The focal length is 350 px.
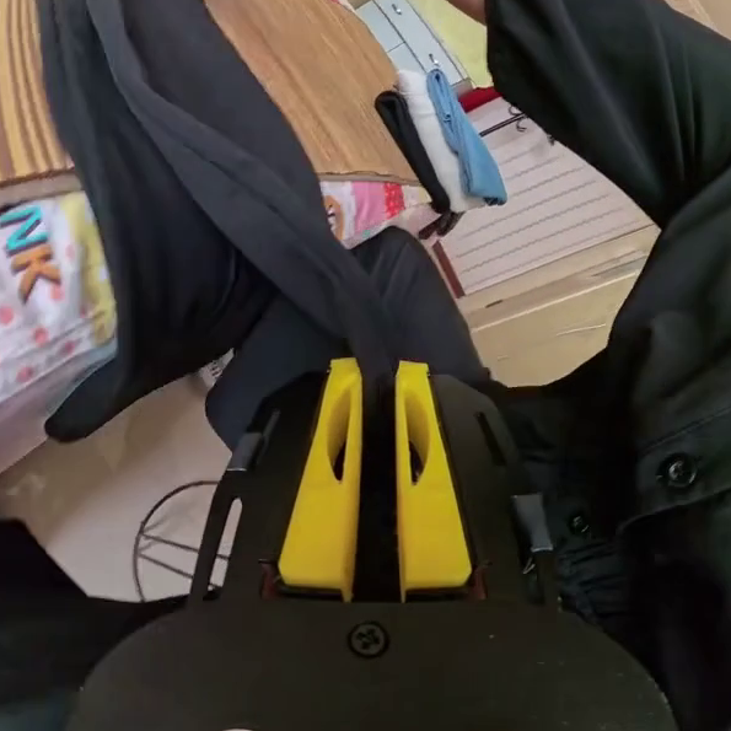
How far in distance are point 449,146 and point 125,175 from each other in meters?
0.841

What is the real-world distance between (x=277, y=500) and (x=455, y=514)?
0.041 meters

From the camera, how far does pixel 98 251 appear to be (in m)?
0.175

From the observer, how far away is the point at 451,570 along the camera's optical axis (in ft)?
0.200

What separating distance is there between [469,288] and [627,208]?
5.150 ft

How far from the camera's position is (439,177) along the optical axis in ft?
2.738

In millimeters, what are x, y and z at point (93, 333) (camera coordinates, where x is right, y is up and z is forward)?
(-180, 22, 190)

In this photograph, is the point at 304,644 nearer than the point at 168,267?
Yes

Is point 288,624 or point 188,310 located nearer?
point 288,624

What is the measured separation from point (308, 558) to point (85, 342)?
0.218m

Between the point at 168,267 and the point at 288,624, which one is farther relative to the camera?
the point at 168,267

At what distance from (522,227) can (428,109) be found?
222.9cm

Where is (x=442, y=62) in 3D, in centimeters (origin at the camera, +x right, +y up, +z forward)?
(48.4, 203.1, 175.9)

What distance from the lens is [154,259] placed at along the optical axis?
7.92 inches

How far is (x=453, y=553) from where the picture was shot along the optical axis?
6.4 centimetres

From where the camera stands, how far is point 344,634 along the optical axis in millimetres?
47

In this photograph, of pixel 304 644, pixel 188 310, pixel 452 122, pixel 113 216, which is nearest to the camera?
pixel 304 644

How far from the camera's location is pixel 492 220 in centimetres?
265.7

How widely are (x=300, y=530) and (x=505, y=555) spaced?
4.4 cm

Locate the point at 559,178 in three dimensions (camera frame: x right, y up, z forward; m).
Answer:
(1.505, 1.479, 2.237)

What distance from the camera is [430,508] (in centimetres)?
7.3

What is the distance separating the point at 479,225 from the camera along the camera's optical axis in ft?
8.943

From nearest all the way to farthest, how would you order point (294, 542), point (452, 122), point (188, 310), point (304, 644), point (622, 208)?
point (304, 644), point (294, 542), point (188, 310), point (452, 122), point (622, 208)
